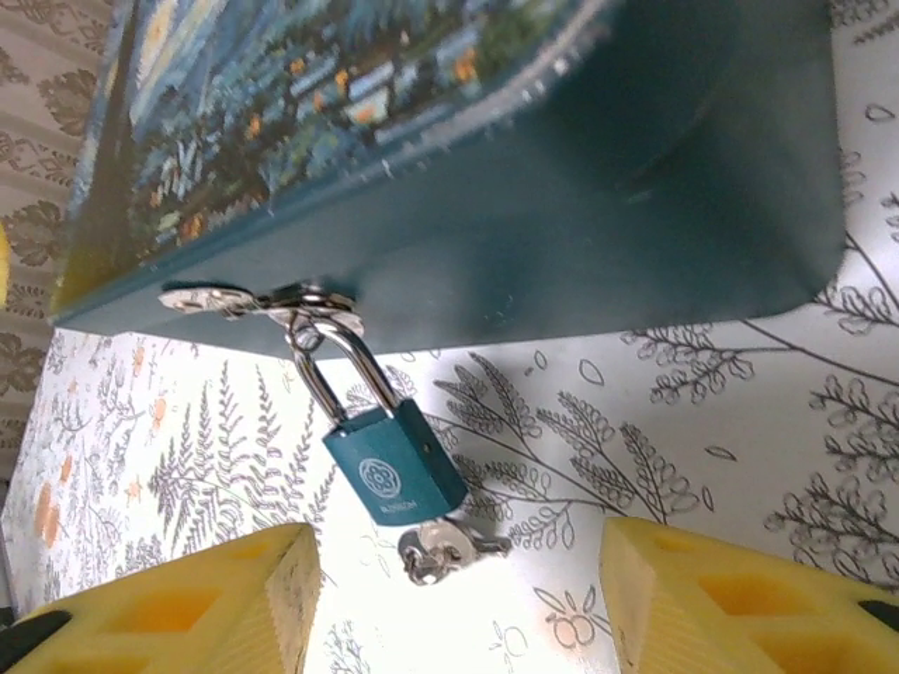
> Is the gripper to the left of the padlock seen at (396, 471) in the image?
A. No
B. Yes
A
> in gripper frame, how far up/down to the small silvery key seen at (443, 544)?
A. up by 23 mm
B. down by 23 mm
B
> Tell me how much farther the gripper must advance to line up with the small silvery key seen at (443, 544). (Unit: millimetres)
23 mm
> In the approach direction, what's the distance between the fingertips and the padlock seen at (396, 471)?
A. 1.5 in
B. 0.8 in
B
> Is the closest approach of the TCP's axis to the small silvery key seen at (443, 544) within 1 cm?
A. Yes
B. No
B
